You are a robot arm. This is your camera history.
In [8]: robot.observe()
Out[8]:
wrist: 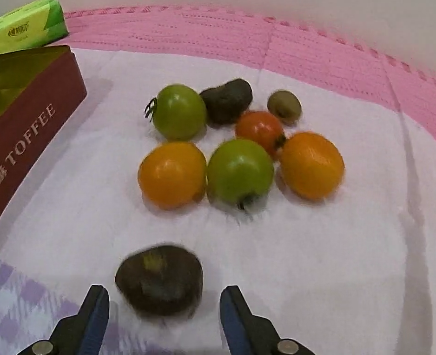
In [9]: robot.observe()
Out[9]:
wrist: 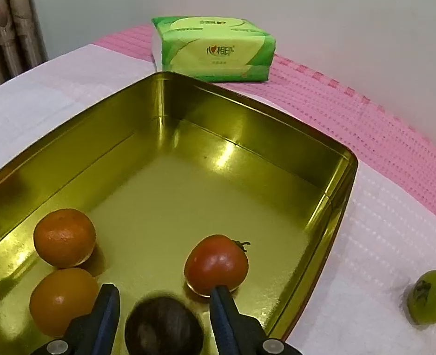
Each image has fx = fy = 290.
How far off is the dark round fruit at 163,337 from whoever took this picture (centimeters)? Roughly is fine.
11 centimetres.

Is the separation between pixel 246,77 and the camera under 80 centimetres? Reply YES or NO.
YES.

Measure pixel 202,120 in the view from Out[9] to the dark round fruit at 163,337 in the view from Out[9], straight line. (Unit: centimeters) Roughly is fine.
18 centimetres.

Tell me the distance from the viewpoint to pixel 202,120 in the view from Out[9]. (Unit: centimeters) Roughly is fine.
25 centimetres.

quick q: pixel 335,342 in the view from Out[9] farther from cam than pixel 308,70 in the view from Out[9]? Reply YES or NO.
NO.

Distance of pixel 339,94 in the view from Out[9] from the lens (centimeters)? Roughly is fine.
35 centimetres.

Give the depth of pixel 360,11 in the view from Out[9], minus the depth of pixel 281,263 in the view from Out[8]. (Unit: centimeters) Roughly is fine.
16 centimetres.

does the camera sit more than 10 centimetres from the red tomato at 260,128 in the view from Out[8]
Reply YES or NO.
YES.

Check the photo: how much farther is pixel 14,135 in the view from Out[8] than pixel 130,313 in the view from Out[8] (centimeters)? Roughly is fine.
4 centimetres.

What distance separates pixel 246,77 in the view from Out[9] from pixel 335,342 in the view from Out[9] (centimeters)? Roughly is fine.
29 centimetres.

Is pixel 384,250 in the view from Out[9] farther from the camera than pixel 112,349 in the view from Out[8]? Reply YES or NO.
YES.

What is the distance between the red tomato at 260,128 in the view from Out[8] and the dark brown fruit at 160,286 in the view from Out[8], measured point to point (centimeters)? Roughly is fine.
11 centimetres.

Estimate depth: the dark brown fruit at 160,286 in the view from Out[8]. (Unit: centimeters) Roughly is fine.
11 centimetres.

